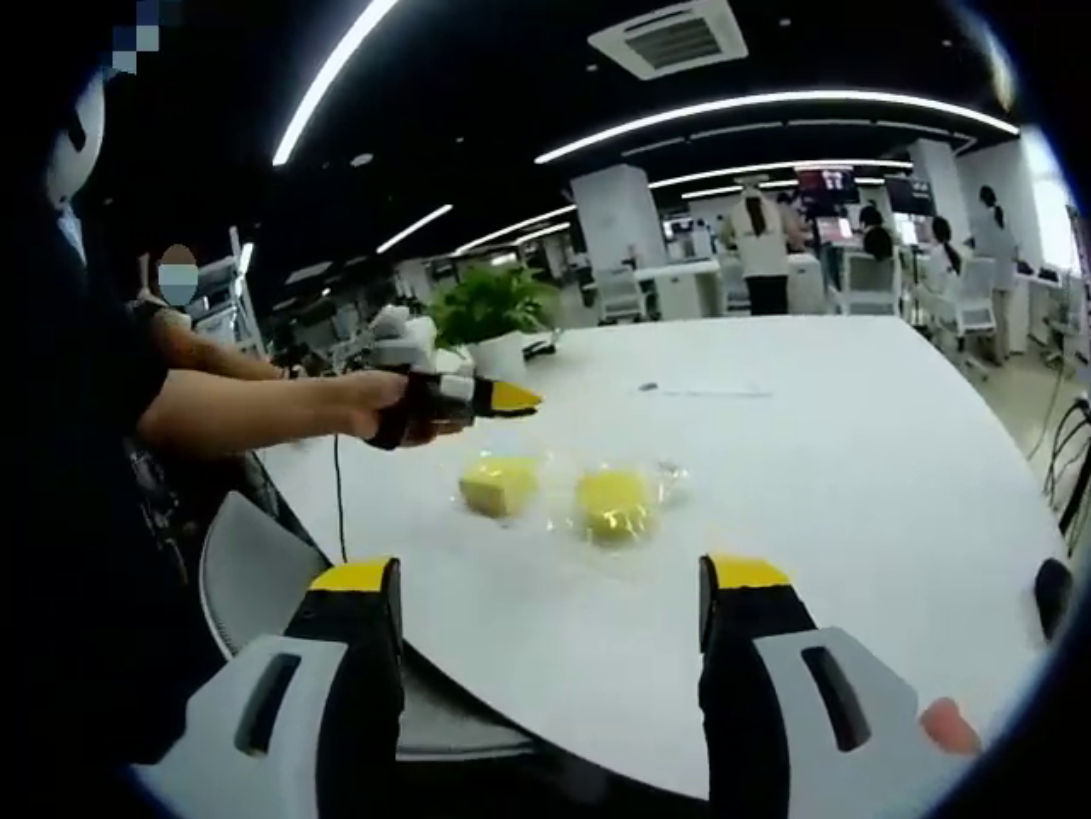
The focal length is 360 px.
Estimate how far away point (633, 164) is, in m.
4.826
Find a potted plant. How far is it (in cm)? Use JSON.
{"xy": [483, 316], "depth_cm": 88.0}
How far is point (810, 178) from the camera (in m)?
1.994
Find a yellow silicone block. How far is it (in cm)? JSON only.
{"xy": [498, 487], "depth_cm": 42.3}
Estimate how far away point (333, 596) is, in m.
0.076
